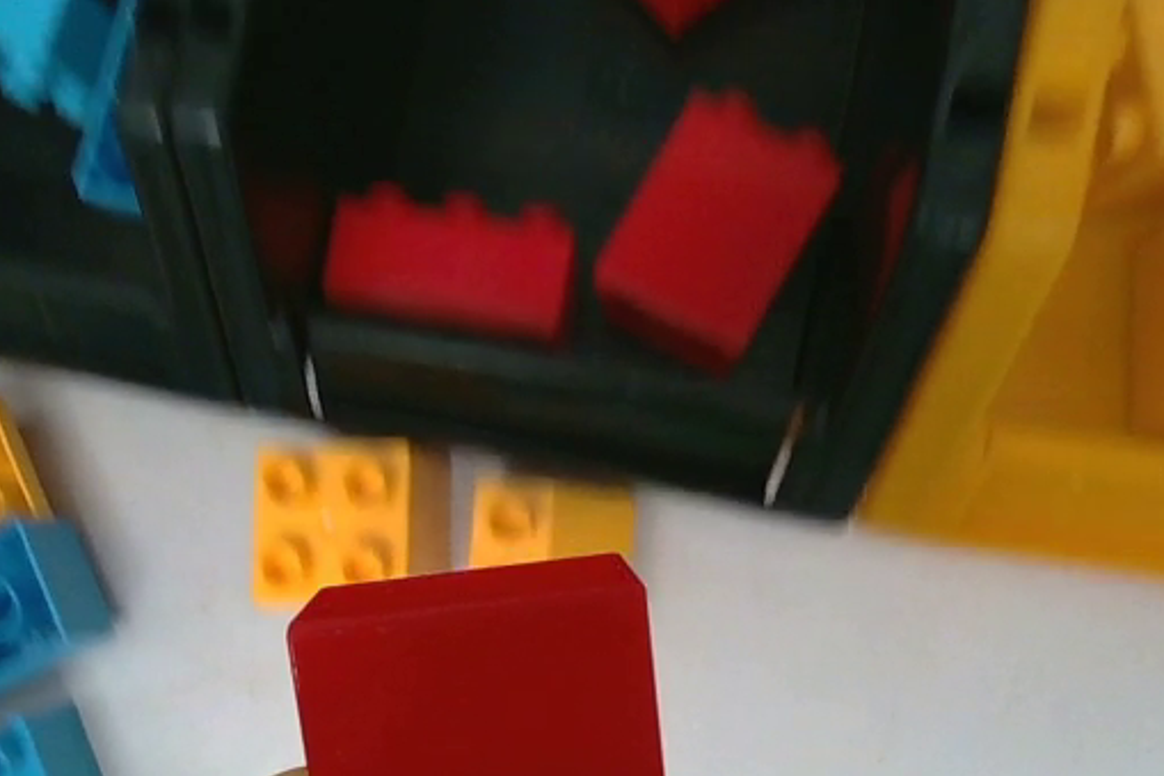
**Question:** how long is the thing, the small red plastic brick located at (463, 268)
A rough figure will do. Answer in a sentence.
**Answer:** The maximum extent of the small red plastic brick located at (463, 268) is roughly 5cm.

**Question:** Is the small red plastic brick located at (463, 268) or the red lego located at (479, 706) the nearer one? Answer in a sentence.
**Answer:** The small red plastic brick located at (463, 268) and the red lego located at (479, 706) differ in depth, and the closer of them is the red lego.

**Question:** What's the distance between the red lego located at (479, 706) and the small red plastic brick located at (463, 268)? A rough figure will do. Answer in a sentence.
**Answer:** The distance of the red lego located at (479, 706) from the small red plastic brick located at (463, 268) is about 12cm.

